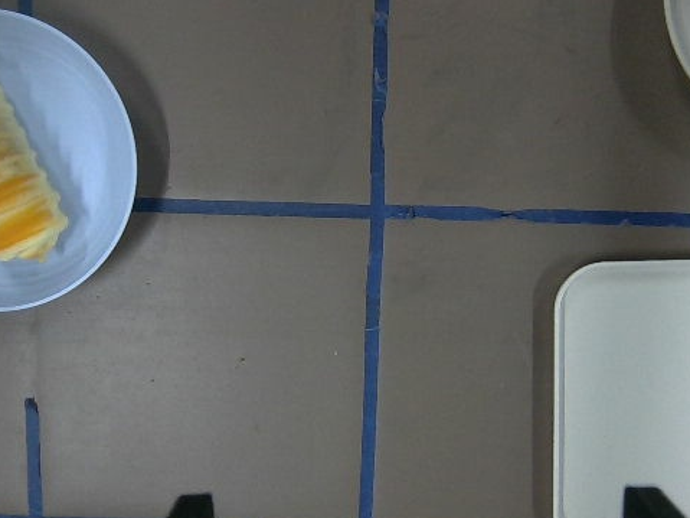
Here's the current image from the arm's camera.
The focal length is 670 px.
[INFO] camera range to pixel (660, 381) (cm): 48
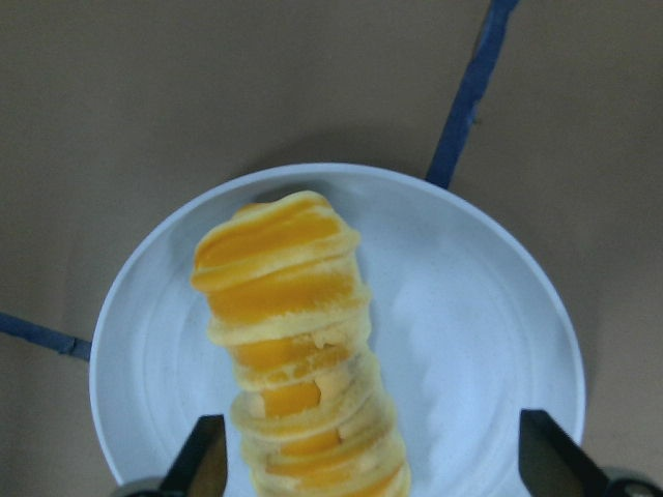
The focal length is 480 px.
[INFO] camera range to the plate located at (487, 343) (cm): 20
